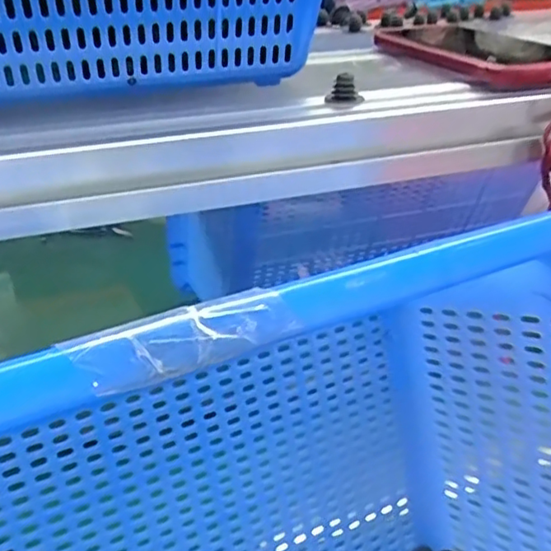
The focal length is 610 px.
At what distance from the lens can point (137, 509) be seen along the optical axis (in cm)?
30.4

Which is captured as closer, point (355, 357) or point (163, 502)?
point (163, 502)

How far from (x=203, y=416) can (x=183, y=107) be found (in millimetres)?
170

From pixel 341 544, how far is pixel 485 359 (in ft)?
0.455

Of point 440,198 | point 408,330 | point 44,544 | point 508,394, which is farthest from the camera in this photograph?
point 440,198

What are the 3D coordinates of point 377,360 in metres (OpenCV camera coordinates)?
(0.060, 0.050, 0.357)

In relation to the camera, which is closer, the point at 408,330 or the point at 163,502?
the point at 163,502

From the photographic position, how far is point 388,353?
0.359m

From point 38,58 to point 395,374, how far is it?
10.11 inches

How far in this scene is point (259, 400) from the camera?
32.8 centimetres

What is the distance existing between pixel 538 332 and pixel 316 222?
0.960ft

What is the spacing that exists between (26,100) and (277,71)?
136 millimetres

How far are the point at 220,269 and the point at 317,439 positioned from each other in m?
0.302

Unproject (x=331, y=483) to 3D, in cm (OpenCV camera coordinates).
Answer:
(3.3, 12.1, 35.3)

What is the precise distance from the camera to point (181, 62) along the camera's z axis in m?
0.327

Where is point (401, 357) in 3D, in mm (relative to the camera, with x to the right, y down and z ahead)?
(74, 49, 359)

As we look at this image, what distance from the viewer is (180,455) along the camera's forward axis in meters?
0.312

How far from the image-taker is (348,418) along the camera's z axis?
1.158ft

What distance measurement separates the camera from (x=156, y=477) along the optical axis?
1.009 feet

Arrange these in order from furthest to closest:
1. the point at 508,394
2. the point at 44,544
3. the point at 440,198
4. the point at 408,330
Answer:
the point at 440,198 → the point at 408,330 → the point at 508,394 → the point at 44,544

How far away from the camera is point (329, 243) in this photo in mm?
582

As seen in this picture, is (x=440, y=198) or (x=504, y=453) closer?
(x=504, y=453)

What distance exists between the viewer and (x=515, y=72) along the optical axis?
1.126 ft
